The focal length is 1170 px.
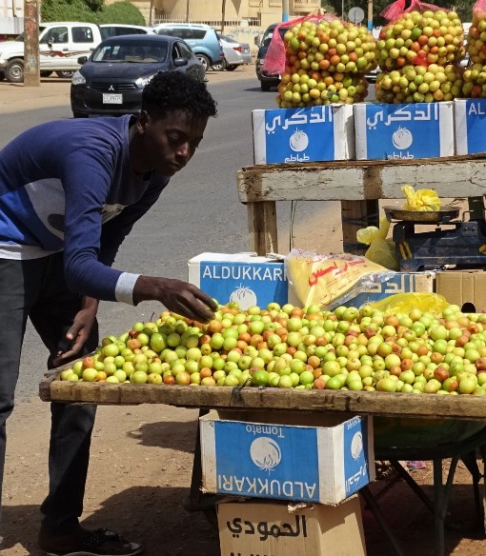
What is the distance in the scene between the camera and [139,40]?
2357cm

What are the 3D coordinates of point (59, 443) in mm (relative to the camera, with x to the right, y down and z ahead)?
(-713, 643, 4596)

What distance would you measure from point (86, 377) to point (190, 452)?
6.04 feet

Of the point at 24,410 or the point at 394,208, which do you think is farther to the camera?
the point at 24,410

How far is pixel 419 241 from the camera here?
5577 millimetres

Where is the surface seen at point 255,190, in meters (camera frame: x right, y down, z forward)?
(0.06, -0.43, 5.77)

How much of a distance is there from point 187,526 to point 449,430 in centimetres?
142

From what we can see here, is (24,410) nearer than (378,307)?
No

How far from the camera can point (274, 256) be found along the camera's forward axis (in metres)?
5.30

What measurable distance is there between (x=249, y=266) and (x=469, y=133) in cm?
126

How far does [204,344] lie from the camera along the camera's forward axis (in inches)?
164

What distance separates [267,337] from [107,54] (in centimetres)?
1967

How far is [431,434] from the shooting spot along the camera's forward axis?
4098mm

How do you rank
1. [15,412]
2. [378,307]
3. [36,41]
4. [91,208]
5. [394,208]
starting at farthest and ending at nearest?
1. [36,41]
2. [15,412]
3. [394,208]
4. [378,307]
5. [91,208]

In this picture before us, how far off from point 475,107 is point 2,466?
274cm

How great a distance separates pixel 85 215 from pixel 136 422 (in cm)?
272

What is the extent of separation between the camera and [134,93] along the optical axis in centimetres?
2131

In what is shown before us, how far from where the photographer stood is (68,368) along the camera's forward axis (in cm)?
424

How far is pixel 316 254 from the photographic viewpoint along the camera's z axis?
5163 millimetres

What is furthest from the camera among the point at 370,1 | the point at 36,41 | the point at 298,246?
the point at 370,1

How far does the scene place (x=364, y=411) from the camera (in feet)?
12.4

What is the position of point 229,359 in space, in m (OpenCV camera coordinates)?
(-0.05, 0.28, 4.08)

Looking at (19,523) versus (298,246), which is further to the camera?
(298,246)
